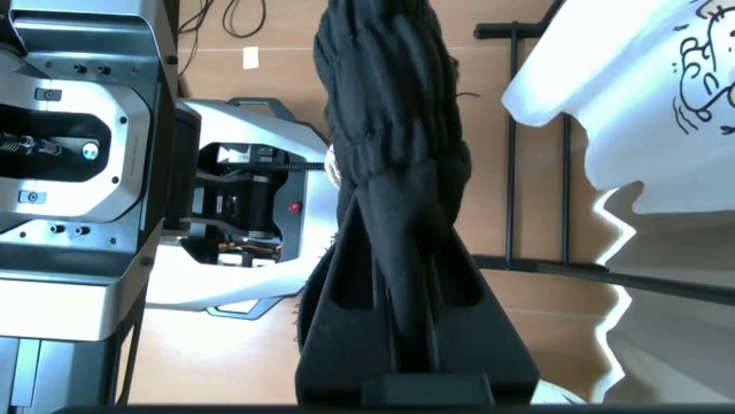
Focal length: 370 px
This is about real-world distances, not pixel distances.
(1) How far from point (559, 363) is point (711, 317)?
Solution: around 42.1 cm
(2) Which is closer to where the photo was taken from, point (232, 378) or point (633, 129)?
Solution: point (633, 129)
(3) From the camera, how far is point (666, 205)?
Solution: around 71.5 cm
(4) If you stretched a string from point (666, 205) straight to point (664, 55), how long would it be?
Solution: around 32.1 cm
(5) Point (711, 317) is further than point (664, 55) by how much?
Solution: around 23.1 cm
